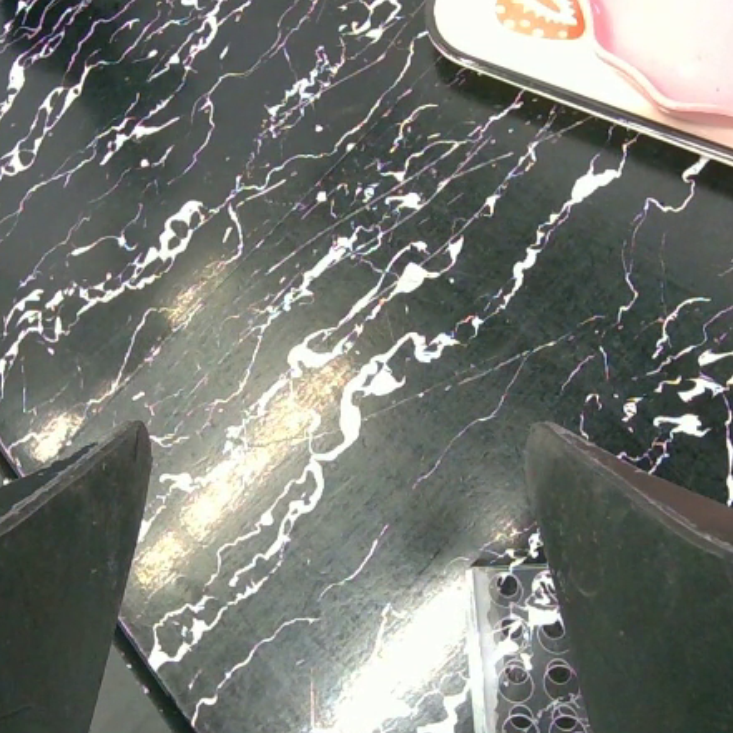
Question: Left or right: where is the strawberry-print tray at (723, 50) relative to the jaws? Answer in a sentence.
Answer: Horizontally, the strawberry-print tray at (723, 50) is offset from the gripper to the right.

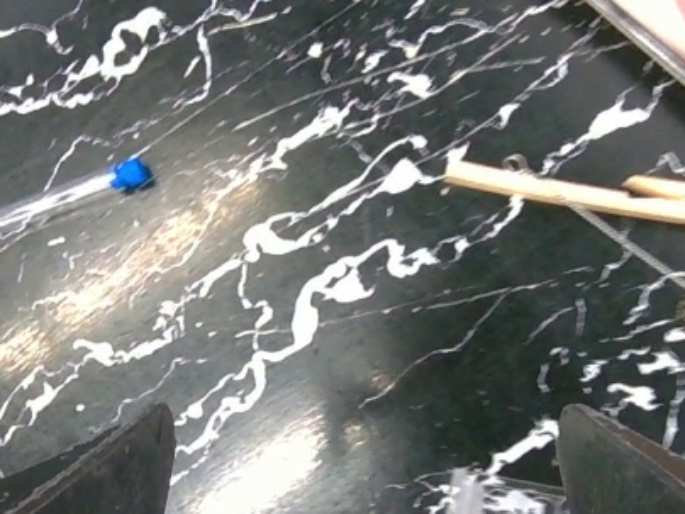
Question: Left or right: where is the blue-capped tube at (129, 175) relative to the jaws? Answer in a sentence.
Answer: Horizontally, the blue-capped tube at (129, 175) is offset from the gripper to the left.

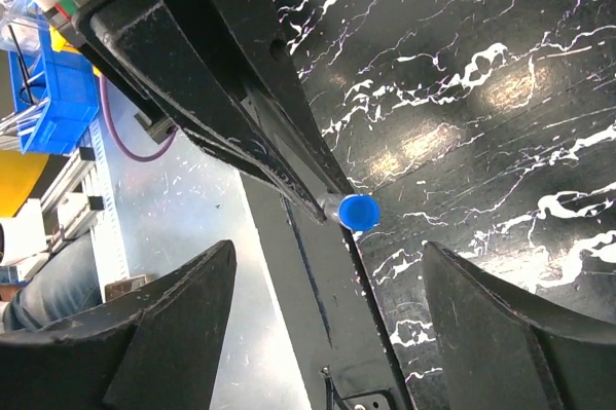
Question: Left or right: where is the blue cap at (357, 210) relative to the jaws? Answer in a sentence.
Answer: Horizontally, the blue cap at (357, 210) is offset from the gripper to the right.

